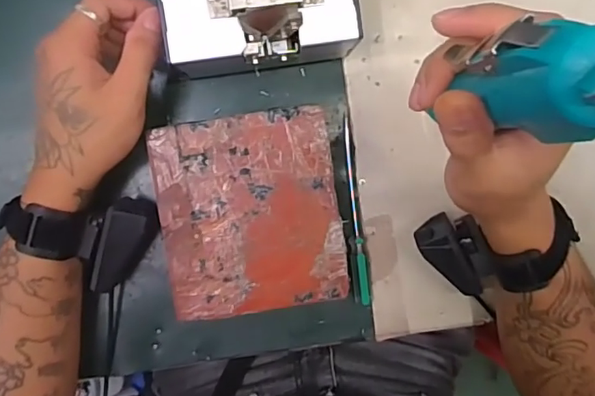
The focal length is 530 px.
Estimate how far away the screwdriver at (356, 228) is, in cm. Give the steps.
Edge pixels: (345, 112), (365, 305)
Actual size parallel to the image plane ≈ 15.5 cm
Size in pixels = sqrt((365 - 345)^2 + (305 - 112)^2) = 194 px
Depth = focal length * actual size / size in pixels = 530 * 15.5 / 194 = 42.3 cm
